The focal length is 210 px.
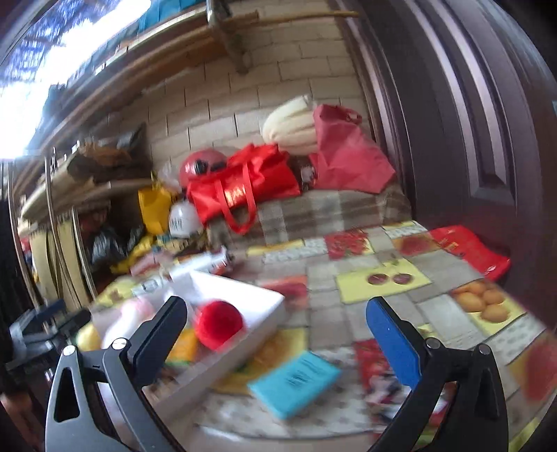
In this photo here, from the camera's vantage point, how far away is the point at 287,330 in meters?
0.28

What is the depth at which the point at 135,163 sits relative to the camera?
0.95 m

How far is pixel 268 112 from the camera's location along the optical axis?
97.4cm

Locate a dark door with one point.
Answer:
(470, 122)

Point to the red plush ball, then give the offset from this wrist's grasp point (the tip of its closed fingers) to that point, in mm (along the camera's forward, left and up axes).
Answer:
(218, 323), offset (102, 70, -68)

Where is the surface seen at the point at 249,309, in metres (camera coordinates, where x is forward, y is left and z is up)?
(0.319, 0.043, -0.116)

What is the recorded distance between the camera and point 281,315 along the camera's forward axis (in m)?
0.29

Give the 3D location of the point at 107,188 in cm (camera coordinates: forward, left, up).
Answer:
(69.8, 72.9, 19.9)

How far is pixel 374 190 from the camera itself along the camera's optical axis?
629mm

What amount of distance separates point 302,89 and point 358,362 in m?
1.16

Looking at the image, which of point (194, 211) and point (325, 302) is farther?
point (194, 211)

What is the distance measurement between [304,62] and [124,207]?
1354mm

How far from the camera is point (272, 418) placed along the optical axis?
146 mm

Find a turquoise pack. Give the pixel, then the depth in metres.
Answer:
(296,382), 0.161 metres

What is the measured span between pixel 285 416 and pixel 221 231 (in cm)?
71.7

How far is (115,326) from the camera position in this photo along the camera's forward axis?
10.06 inches

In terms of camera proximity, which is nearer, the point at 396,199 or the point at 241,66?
the point at 396,199

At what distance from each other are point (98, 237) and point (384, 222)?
1313 mm

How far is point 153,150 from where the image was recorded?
3.509ft

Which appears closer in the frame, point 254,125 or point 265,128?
point 265,128
